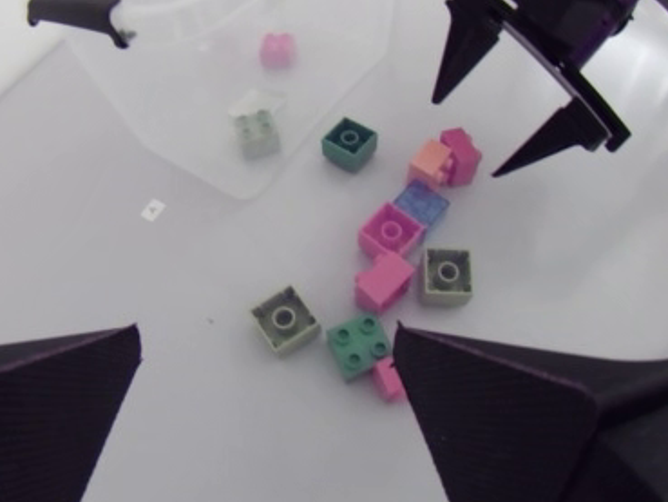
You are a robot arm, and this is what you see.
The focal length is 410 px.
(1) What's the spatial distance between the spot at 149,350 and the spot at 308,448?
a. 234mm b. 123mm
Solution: b. 123mm
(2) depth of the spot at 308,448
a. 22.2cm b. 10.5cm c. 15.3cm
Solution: a. 22.2cm
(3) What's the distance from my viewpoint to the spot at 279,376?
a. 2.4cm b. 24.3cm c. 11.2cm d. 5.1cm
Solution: b. 24.3cm
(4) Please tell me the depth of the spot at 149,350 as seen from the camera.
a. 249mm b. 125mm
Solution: a. 249mm
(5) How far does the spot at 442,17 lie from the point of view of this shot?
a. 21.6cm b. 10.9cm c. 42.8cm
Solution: c. 42.8cm
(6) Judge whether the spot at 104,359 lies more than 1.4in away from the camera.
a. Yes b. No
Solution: a. Yes
